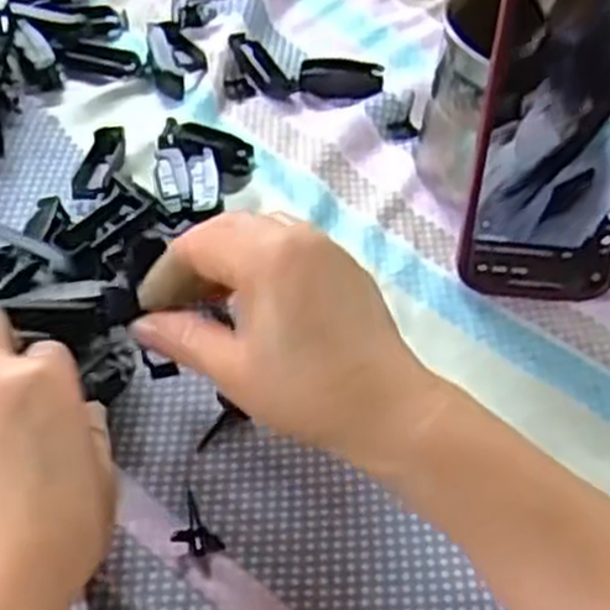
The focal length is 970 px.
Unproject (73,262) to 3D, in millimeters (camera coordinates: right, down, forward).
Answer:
(-102, -18, 427)

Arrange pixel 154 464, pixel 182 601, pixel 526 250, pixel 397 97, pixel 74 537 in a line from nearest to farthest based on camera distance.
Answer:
pixel 74 537 → pixel 182 601 → pixel 154 464 → pixel 526 250 → pixel 397 97

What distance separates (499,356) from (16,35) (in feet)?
1.081

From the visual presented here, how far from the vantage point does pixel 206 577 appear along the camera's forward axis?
35.7cm

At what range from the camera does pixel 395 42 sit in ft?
2.013

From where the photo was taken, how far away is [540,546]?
307 millimetres

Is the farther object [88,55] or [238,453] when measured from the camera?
[88,55]

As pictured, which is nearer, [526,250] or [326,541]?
[326,541]

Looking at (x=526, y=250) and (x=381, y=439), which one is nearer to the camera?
(x=381, y=439)

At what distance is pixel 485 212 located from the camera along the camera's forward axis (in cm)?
45.9

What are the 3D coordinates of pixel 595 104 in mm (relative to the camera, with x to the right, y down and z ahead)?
(128, -88, 441)

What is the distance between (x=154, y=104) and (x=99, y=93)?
0.033m

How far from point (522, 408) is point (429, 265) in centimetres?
9.5

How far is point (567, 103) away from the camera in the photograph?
44.3 cm

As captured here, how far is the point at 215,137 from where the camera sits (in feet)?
1.698

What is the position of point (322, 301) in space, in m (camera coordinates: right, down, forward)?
(0.006, -0.001, 0.333)

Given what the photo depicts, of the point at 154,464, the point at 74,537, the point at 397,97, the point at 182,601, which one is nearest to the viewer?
the point at 74,537

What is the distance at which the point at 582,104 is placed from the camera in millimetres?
442

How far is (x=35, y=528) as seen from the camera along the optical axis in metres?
0.288

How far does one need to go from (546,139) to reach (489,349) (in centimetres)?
9.8

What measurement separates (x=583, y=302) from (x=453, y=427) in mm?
189

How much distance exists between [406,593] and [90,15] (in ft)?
1.332

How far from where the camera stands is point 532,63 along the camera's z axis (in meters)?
0.437
